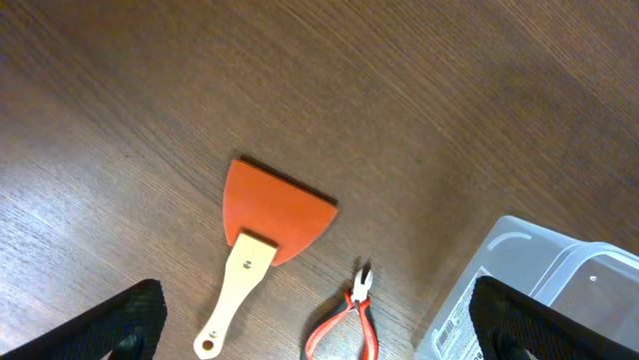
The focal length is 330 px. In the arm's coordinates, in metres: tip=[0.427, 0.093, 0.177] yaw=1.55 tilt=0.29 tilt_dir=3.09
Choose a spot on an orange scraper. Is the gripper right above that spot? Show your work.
Orange scraper: pixel (278, 216)
Spot straight below the gripper: (317, 183)
Gap right in the picture ≈ -0.033 m
Gap up in the picture ≈ -0.028 m
Picture right, in the arm's axes = (cos(yaw), sin(yaw)) = (cos(1.55), sin(1.55)) = (0.021, 1.000)
Picture up, in the arm's axes = (-sin(yaw), cos(yaw)) = (-1.000, 0.021)
Move = gap right · picture right + gap up · picture up = -0.033 · (0.021, 1.000) + (-0.028) · (-1.000, 0.021) = (0.027, -0.034) m
Goal = tip + move = (0.427, 0.093) + (0.027, -0.034) = (0.454, 0.059) m
Distance to move = √(0.027² + (-0.034)²) = 0.043 m
Lined up (within 0.02 m)? 0.043 ≥ 0.02, so no
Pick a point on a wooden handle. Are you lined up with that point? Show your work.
Wooden handle: pixel (252, 255)
Spot straight below the gripper: (317, 183)
Gap right in the picture ≈ -0.056 m
Gap up in the picture ≈ -0.060 m
Picture right, in the arm's axes = (cos(yaw), sin(yaw)) = (cos(1.55), sin(1.55)) = (0.021, 1.000)
Picture up, in the arm's axes = (-sin(yaw), cos(yaw)) = (-1.000, 0.021)
Move = gap right · picture right + gap up · picture up = -0.056 · (0.021, 1.000) + (-0.060) · (-1.000, 0.021) = (0.059, -0.057) m
Goal = tip + move = (0.427, 0.093) + (0.059, -0.057) = (0.486, 0.036) m
Distance to move = √(0.059² + (-0.057)²) = 0.082 m
Lined up (within 0.02 m)? 0.082 ≥ 0.02, so no
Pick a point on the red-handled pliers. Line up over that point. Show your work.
Red-handled pliers: pixel (355, 301)
Spot straight below the gripper: (317, 183)
Gap right in the picture ≈ 0.035 m
Gap up in the picture ≈ -0.108 m
Picture right, in the arm's axes = (cos(yaw), sin(yaw)) = (cos(1.55), sin(1.55)) = (0.021, 1.000)
Picture up, in the arm's axes = (-sin(yaw), cos(yaw)) = (-1.000, 0.021)
Move = gap right · picture right + gap up · picture up = 0.035 · (0.021, 1.000) + (-0.108) · (-1.000, 0.021) = (0.109, 0.033) m
Goal = tip + move = (0.427, 0.093) + (0.109, 0.033) = (0.536, 0.126) m
Distance to move = √(0.109² + 0.033²) = 0.114 m
Lined up before moving (within 0.02 m)? 0.114 ≥ 0.02, so no
